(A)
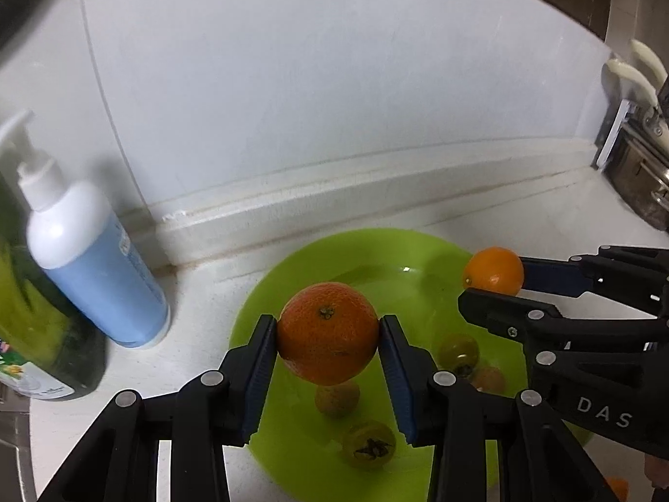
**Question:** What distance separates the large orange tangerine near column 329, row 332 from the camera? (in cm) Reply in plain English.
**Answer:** Roughly 9.7 centimetres from the viewpoint.

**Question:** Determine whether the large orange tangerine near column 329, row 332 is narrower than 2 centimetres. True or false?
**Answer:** False

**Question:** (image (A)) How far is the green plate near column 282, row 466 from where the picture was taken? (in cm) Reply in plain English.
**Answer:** It's roughly 13.2 centimetres from the lens.

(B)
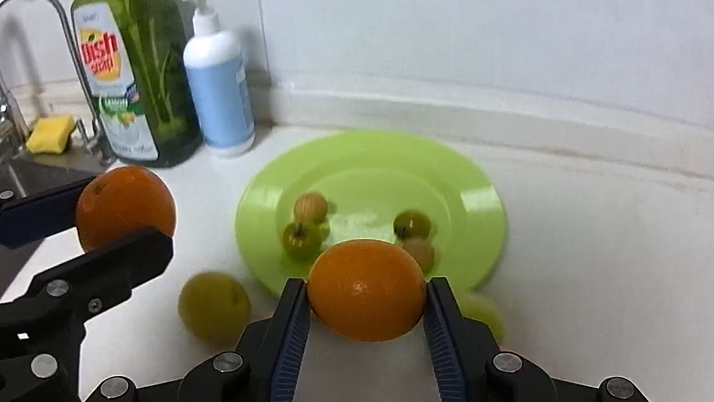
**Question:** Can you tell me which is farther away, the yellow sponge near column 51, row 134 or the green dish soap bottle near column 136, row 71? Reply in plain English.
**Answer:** The yellow sponge, I'd say.

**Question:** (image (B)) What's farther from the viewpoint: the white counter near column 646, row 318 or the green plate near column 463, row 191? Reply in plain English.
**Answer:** That would be the green plate.

